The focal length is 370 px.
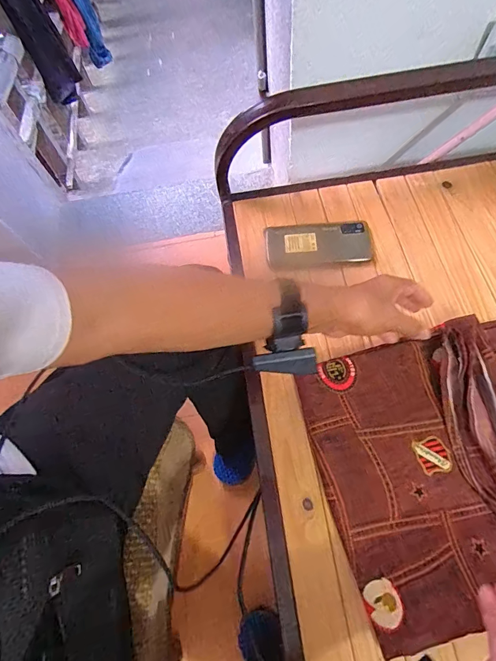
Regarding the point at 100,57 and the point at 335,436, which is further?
the point at 100,57

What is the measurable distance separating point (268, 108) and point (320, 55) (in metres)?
0.284

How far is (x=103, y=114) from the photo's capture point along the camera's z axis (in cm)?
149.9

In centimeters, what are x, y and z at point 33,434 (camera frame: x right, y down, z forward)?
(-25.4, 12.2, 45.8)

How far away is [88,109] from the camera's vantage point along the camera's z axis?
57.57 inches

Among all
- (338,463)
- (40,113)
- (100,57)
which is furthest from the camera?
(100,57)

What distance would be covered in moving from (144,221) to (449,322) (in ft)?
2.902

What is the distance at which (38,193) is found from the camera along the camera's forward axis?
1.038 metres

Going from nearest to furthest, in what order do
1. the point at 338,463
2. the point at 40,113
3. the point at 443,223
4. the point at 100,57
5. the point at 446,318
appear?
the point at 338,463
the point at 446,318
the point at 443,223
the point at 40,113
the point at 100,57

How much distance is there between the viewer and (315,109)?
506 millimetres

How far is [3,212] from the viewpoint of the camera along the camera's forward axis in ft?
2.947

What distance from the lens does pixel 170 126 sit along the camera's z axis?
1.493 meters

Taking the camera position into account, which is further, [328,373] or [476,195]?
[476,195]

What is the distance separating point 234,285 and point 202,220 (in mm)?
765

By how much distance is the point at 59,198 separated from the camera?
113.1cm

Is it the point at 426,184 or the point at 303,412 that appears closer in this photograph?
the point at 303,412

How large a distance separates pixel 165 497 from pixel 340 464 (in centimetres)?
28.5

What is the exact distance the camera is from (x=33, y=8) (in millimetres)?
1042

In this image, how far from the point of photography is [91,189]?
4.827 ft

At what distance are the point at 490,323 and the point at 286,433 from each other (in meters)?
0.315

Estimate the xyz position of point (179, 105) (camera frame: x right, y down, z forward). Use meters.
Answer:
(-0.290, -0.956, 1.522)

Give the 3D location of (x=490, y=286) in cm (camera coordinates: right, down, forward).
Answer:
(35.1, -6.4, 52.6)

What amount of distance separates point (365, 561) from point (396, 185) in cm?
54.9
